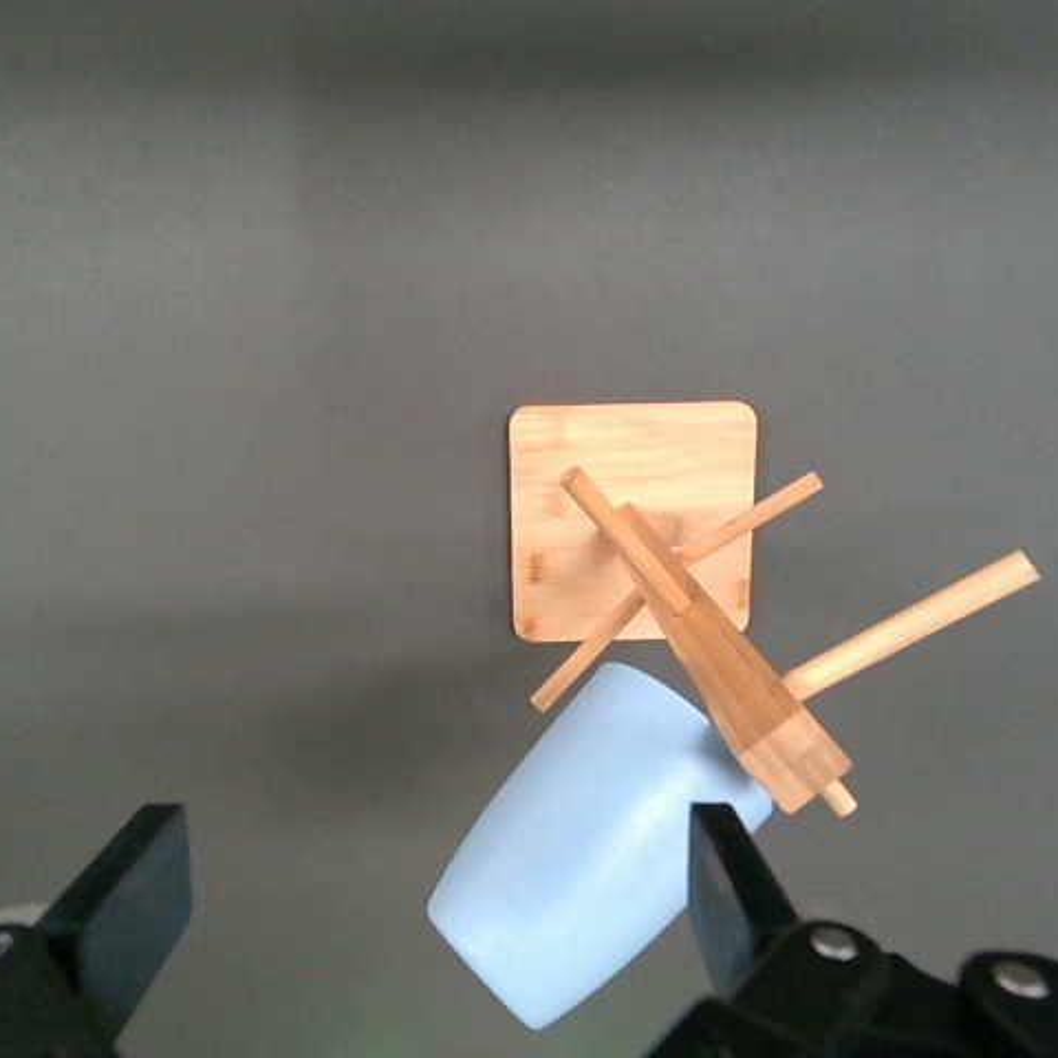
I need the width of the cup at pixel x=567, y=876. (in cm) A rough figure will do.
7 centimetres
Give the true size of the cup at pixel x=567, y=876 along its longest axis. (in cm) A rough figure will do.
11 centimetres
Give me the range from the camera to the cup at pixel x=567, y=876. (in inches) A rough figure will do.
10 inches
